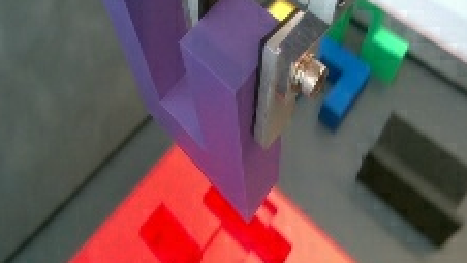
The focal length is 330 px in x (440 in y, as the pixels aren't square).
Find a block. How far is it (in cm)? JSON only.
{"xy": [420, 195], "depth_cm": 38.4}
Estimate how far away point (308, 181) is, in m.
0.445
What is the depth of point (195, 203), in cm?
36.7
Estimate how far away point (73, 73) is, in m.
0.419
